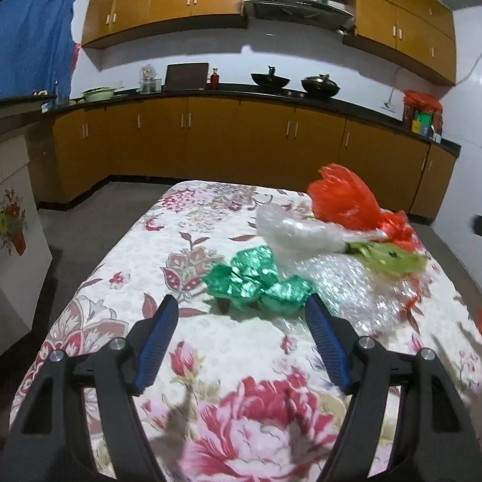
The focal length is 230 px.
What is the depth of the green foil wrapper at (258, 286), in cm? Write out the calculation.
Physical size ≈ 7.5 cm
Endpoints: (230, 263), (291, 313)
Size in pixels = √((291 − 230)² + (313 − 263)²) = 79 px
Distance from the camera = focal length × physical size ÷ size in pixels = 230 × 7.5 ÷ 79 = 21.8 cm
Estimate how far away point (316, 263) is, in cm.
22.2
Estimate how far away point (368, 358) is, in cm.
6.3
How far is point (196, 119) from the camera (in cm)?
143.7
